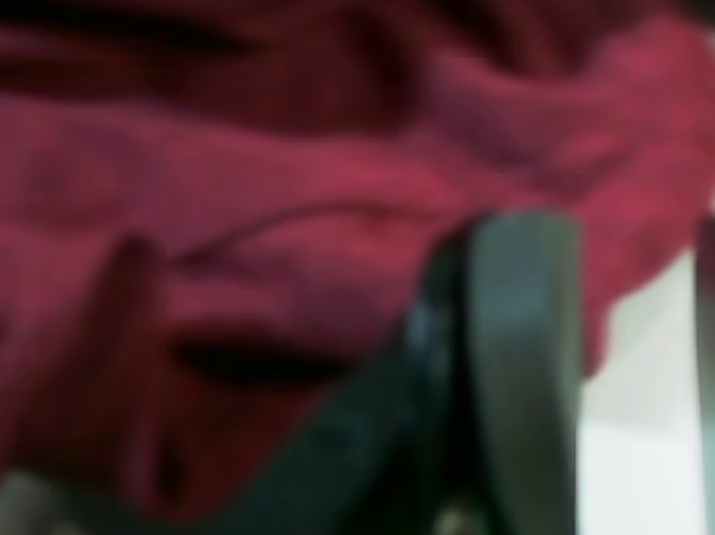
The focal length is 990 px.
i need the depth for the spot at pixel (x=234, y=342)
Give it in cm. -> 16.4 centimetres
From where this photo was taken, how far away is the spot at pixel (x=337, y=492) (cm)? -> 7.8 centimetres
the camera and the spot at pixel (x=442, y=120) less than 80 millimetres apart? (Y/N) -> N
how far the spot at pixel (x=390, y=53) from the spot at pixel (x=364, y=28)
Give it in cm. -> 0.6 centimetres
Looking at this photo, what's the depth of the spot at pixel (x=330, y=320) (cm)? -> 16.0 centimetres
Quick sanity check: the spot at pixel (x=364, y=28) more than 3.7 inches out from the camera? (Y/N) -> Y
